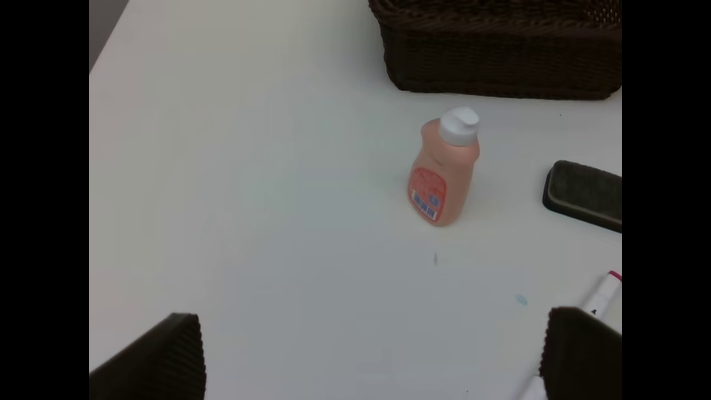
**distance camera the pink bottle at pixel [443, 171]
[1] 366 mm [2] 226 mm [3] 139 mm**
[1]

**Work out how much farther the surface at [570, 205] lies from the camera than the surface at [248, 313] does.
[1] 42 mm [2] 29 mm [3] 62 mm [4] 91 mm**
[3]

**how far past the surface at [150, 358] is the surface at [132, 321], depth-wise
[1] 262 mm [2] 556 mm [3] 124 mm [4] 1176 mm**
[1]

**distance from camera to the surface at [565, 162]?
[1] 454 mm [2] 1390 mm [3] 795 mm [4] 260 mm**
[1]

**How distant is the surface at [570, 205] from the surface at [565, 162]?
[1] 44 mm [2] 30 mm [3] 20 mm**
[1]

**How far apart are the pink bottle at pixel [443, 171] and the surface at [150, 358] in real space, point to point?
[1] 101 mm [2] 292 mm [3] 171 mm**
[2]

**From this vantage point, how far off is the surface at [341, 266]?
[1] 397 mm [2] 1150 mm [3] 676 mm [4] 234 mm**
[1]

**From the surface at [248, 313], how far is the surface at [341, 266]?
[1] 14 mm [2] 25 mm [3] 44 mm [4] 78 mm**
[4]

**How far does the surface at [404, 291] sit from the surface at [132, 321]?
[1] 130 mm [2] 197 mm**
[2]

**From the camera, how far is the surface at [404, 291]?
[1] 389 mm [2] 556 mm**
[1]

